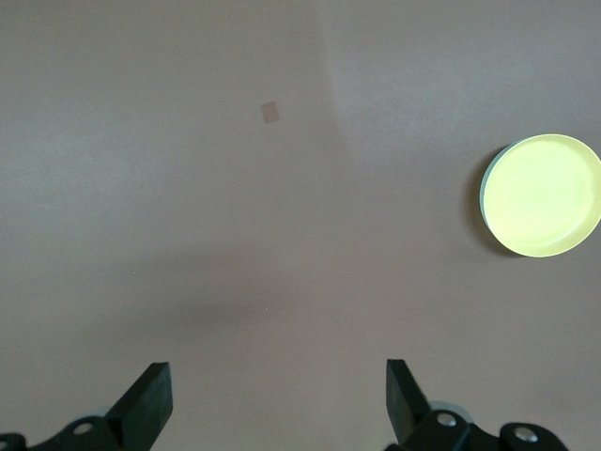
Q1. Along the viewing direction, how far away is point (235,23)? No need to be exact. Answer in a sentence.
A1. It's 543mm away.

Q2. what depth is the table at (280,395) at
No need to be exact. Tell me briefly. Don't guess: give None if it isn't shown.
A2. Somewhere near 636mm.

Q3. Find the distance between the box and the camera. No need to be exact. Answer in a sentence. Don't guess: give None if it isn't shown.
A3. None

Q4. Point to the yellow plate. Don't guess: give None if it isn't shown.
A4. (544,194)

